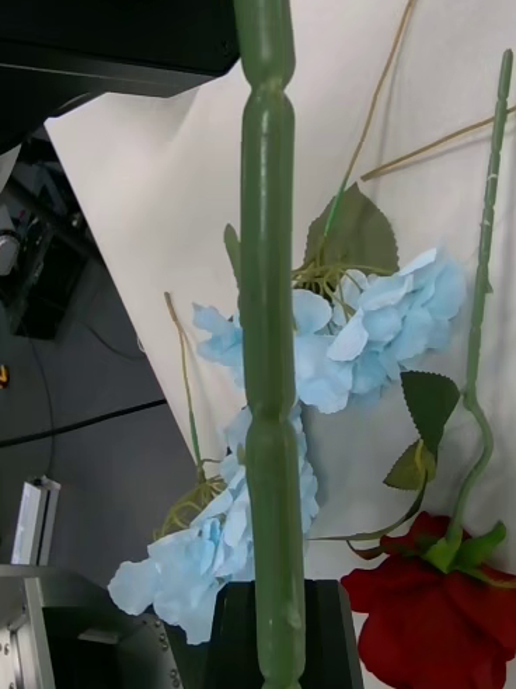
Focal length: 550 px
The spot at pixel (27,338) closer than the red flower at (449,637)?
No
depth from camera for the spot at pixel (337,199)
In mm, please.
397 millimeters
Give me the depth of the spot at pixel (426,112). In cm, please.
35.5 centimeters
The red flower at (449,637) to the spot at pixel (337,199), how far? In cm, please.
28.2 centimeters
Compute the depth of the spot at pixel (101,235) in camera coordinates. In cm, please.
69.9 centimeters
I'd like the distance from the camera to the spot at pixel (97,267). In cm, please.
231.2 centimeters
